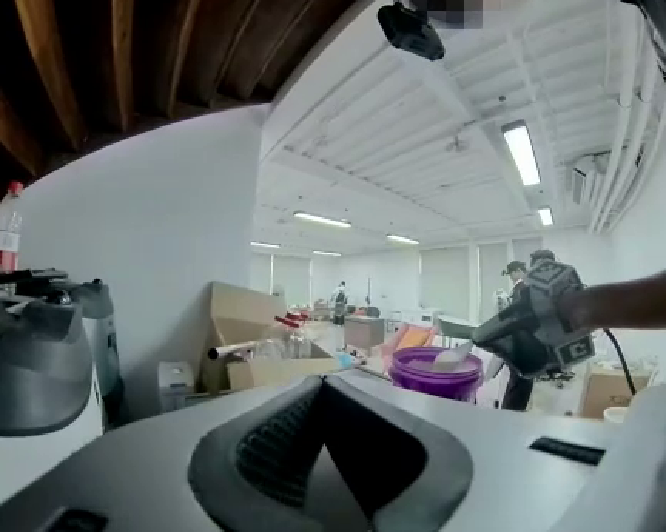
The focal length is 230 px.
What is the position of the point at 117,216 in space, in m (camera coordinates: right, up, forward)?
(-1.174, 0.271, 0.979)

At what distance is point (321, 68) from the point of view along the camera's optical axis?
44.31 inches

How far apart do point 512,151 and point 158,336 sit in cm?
289.2

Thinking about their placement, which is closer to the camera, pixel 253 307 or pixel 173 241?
pixel 173 241

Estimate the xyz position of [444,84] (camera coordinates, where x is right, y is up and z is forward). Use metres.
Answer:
(0.741, 1.183, 1.220)

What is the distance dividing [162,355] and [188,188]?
1028 mm

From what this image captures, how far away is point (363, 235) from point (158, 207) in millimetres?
4515

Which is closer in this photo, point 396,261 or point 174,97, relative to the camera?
point 174,97

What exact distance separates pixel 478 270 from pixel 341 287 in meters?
3.36

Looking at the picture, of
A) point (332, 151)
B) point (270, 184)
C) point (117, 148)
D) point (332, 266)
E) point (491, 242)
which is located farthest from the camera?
point (332, 266)

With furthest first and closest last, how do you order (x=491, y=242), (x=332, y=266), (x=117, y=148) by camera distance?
(x=332, y=266) → (x=491, y=242) → (x=117, y=148)

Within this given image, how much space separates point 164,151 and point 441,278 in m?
5.62

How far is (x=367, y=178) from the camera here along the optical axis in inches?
124.16

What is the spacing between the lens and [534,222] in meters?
3.82

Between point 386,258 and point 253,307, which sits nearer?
point 253,307

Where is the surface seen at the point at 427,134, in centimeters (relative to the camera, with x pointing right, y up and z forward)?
(96.4, 131.6, 208.9)

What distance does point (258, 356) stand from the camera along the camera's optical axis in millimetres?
966

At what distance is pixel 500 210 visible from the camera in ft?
12.84

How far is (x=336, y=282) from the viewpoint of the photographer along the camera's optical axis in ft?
20.71

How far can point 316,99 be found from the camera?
139.4cm

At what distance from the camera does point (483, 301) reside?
4948 mm

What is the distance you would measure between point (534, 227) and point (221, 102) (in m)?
5.75

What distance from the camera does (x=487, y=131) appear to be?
5.503ft
